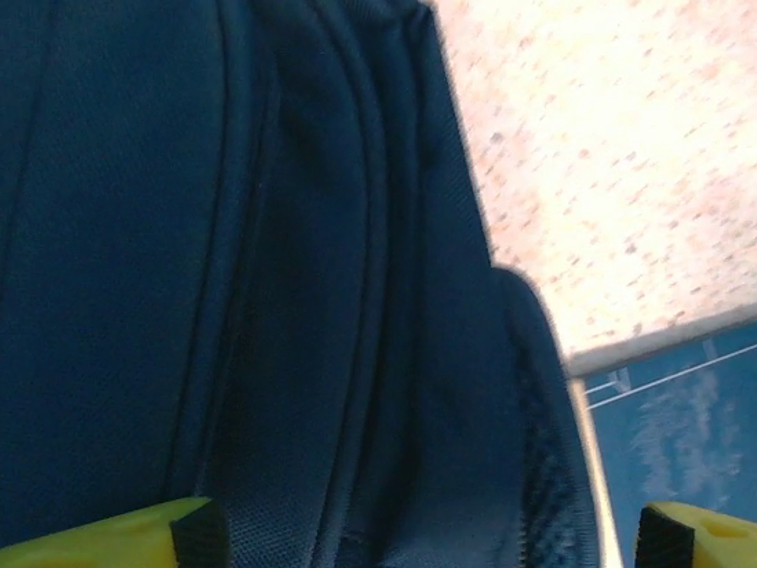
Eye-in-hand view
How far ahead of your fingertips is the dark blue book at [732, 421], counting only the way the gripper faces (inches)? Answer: 4.4 in
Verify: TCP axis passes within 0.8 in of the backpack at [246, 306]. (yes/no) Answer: no
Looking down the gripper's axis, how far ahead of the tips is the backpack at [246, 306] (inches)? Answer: 1.8 in
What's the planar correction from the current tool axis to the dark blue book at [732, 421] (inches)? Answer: right by 4.9 in / down by 2.4 in
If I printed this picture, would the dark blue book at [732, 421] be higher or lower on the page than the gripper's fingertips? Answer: higher
